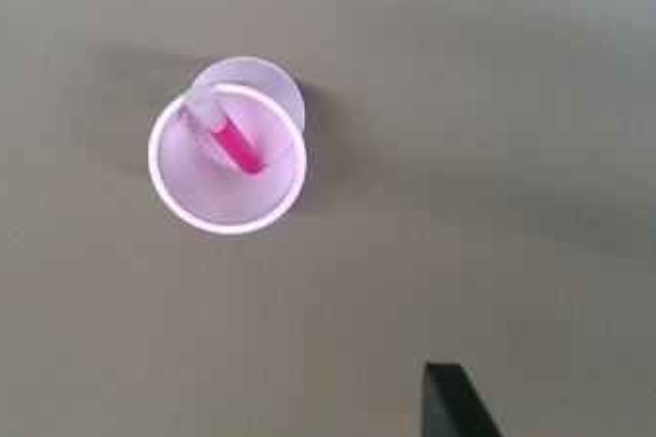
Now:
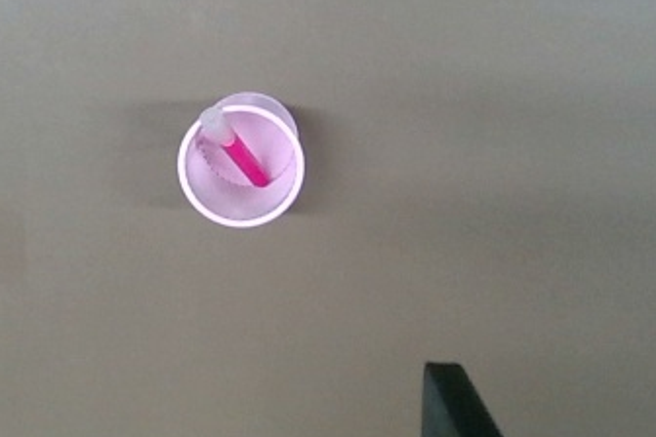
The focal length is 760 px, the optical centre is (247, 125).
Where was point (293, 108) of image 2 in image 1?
[305, 85]
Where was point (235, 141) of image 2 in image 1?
[225, 127]
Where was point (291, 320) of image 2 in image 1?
[259, 326]
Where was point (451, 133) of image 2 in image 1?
[490, 150]
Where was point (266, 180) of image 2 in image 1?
[257, 176]
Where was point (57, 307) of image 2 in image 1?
out of view
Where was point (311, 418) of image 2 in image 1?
[262, 432]
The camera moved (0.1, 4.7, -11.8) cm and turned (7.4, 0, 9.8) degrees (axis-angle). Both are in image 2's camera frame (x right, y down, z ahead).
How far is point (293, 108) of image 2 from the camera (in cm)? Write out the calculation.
Same point in image 1: (305, 85)
Lens distortion: small
With the camera's turn undone = (305, 85) rotated by (-7.4, 0, -9.8) degrees = (306, 174)
Disparity in y = 174 − 108 = 66 px
Pixels from centre = 174 − 125 = 49 px
Depth = (focal length × move down − pixels from centre × move ahead) / disparity = (760 × 4.7 − 49 × (-11.8)) / 66 = (3572 − (-578.2)) / 66 = 4150.2 / 66 = 62.9 cm
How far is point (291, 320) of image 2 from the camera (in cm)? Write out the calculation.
Same point in image 1: (259, 326)
Lens distortion: small
With the camera's turn undone = (259, 326) rotated by (-7.4, 0, -9.8) degrees = (304, 430)
Disparity in y = 430 − 320 = 110 px
Pixels from centre = 430 − 125 = 305 px
Depth = (focal length × move down − pixels from centre × move ahead) / disparity = (760 × 4.7 − 305 × (-11.8)) / 110 = (3572 − (-3599)) / 110 = 7171 / 110 = 65.2 cm
